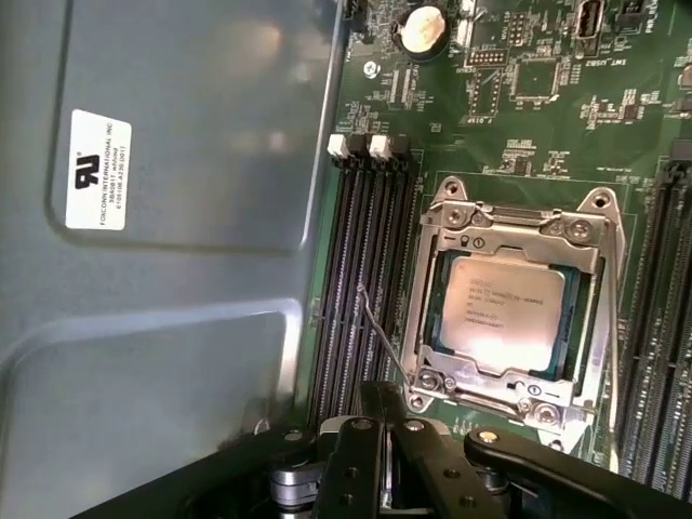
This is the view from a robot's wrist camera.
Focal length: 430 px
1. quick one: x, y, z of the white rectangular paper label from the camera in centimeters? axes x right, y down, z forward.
(-6.5, -3.3, 11.2)
